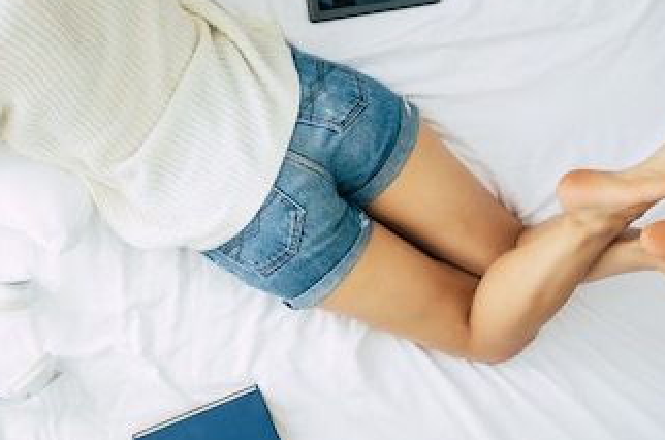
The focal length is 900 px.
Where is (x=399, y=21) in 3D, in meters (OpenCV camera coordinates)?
(0.10, -0.30, 1.37)

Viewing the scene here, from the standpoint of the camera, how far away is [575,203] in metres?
1.11

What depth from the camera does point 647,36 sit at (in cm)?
138

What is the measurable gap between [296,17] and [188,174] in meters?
0.34

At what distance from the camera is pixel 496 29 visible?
1370 mm

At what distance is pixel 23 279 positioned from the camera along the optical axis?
4.40 feet

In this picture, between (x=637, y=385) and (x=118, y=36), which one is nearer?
(x=118, y=36)

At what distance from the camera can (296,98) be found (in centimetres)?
121

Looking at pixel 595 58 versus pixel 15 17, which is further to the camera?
pixel 595 58

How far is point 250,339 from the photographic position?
137 centimetres

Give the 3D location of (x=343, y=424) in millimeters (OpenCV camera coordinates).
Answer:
(13, 298, 1366)

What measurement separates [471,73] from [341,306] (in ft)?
1.33

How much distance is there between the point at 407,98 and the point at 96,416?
68 cm

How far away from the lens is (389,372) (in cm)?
138

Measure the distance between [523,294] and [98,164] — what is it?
0.58 meters

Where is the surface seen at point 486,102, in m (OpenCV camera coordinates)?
(0.23, -0.18, 1.38)

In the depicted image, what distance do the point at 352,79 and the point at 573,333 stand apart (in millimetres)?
493

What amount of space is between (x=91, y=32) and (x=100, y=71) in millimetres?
49

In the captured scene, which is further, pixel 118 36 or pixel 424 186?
pixel 424 186

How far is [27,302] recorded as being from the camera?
1.29 meters

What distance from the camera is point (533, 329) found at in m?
1.27
